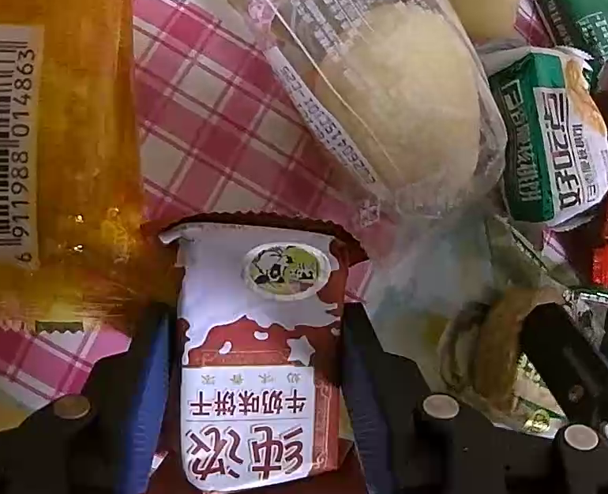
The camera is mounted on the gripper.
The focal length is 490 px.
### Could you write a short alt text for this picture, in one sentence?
A black gripper holds a milk-flavoured biscuit packet above a pink checked cloth scattered with other wrapped snacks.

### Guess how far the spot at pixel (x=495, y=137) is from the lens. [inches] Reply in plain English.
Along the camera's viewing axis, the spot at pixel (x=495, y=137) is 5.0 inches out.

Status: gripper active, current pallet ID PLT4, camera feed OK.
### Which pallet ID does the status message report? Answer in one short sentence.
The current pallet ID is PLT4.

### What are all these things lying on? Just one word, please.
Cloth

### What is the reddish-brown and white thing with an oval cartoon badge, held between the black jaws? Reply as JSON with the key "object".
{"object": "packet of milk-flavoured biscuits"}

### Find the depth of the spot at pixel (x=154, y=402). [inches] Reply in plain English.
Relative to the camera, the spot at pixel (x=154, y=402) sits at a depth of 3.5 inches.

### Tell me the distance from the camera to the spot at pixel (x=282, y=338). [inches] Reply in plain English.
The z-distance from the camera to the spot at pixel (x=282, y=338) is 4.3 inches.

